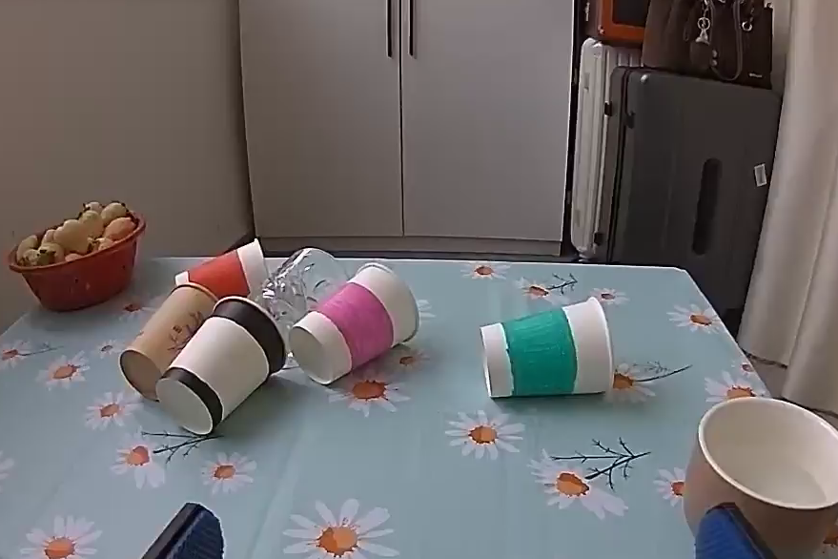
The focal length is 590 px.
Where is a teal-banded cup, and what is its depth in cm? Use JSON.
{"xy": [545, 348], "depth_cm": 41.3}
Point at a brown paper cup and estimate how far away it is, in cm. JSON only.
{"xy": [165, 337], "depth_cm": 42.5}
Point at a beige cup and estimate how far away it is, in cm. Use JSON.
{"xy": [776, 474], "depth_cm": 32.1}
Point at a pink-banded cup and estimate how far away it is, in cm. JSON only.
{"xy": [354, 321], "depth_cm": 44.7}
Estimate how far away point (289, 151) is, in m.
1.711
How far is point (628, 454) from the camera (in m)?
0.388
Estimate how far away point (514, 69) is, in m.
1.550
